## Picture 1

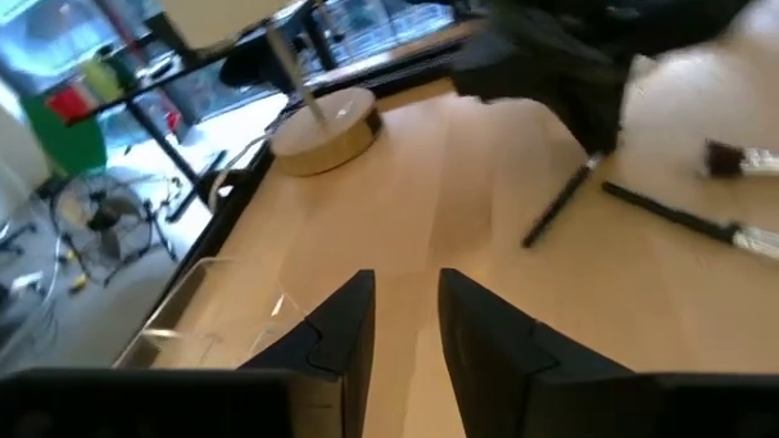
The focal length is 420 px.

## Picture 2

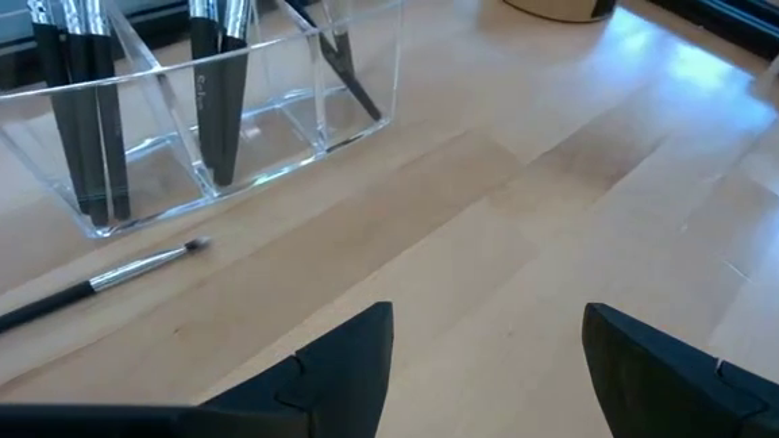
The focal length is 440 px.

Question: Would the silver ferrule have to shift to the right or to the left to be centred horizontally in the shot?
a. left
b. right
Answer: b

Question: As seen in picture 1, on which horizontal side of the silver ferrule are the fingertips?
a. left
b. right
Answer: a

